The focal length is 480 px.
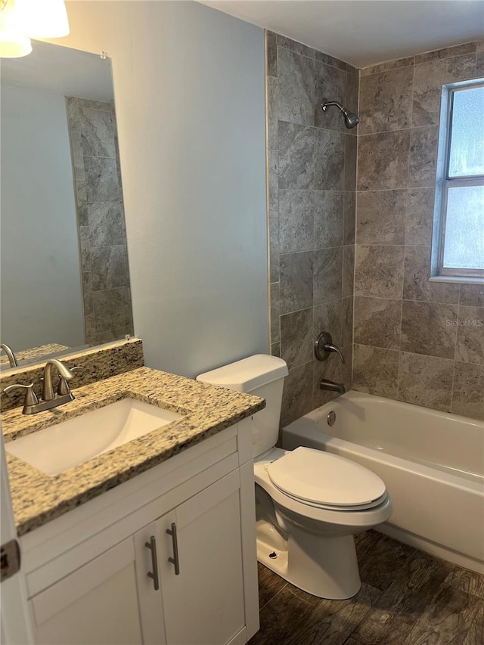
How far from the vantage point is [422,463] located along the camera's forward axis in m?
2.76

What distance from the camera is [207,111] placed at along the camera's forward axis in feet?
6.46

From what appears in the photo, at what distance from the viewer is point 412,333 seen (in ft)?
9.36

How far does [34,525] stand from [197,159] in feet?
4.84

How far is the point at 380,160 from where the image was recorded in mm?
2805

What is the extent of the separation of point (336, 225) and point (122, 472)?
2.09 meters

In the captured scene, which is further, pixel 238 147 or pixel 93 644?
pixel 238 147

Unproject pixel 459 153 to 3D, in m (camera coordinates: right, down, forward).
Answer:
(1.20, -0.93, 2.66)

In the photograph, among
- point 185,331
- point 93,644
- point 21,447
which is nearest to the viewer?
point 93,644

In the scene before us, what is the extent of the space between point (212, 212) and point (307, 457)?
113 centimetres

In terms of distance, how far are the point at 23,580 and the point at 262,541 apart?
1488mm

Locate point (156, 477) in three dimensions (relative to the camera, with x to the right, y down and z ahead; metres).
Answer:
(-0.22, 0.40, 1.23)

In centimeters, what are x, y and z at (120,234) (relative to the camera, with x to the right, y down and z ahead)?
(-43, -31, 173)

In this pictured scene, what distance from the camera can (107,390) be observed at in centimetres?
163

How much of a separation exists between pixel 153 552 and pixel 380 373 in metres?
2.13

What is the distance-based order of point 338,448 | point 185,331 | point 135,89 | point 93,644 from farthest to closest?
point 338,448
point 185,331
point 135,89
point 93,644

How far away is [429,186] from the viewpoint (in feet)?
8.70

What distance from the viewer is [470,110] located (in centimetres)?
259

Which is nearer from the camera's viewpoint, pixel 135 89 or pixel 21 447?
pixel 21 447

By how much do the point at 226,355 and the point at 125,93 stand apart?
1153 millimetres

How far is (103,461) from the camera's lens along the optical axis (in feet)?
3.81

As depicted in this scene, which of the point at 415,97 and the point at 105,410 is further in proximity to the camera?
the point at 415,97

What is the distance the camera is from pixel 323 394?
2906 millimetres
